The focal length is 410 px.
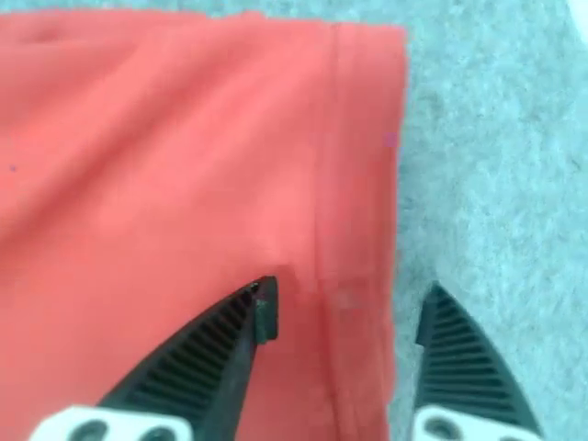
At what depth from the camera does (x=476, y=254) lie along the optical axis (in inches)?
7.74

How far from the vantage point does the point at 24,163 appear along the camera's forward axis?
12.2 cm

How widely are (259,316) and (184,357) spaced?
1.12 inches

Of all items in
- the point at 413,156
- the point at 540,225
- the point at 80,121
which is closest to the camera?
the point at 80,121

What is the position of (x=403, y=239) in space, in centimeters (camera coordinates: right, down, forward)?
(4.4, 0.8, 17.9)

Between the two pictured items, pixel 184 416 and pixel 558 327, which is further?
pixel 558 327

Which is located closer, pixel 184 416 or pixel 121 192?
pixel 184 416

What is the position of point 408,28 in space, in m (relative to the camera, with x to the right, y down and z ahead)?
(0.044, -0.080, 0.172)

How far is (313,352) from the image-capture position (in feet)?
0.50

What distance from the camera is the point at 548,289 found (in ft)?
0.72

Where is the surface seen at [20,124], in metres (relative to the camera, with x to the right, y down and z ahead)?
(-0.082, -0.028, 0.121)

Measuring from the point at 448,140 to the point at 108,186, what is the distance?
5.51 inches

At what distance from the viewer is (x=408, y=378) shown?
182 mm

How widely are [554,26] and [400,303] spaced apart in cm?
15.5

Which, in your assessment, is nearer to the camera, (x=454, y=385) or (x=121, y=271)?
(x=454, y=385)

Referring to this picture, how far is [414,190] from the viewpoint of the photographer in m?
0.18

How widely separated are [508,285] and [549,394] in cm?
7.5

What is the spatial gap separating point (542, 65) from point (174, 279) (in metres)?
0.20

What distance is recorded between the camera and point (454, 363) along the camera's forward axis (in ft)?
0.31

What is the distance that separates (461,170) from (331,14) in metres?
0.09

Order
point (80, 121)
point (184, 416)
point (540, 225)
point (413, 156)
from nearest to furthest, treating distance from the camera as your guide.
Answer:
1. point (184, 416)
2. point (80, 121)
3. point (413, 156)
4. point (540, 225)

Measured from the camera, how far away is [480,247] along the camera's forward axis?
0.20m

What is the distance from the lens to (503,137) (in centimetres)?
19.9
